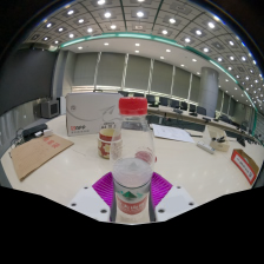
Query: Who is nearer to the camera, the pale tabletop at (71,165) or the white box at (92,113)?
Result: the pale tabletop
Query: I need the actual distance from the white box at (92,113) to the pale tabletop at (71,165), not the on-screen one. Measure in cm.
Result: ~29 centimetres
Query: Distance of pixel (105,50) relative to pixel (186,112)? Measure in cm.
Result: ~446 centimetres
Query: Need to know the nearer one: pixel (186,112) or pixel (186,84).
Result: pixel (186,112)
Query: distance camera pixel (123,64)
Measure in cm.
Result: ~432 centimetres
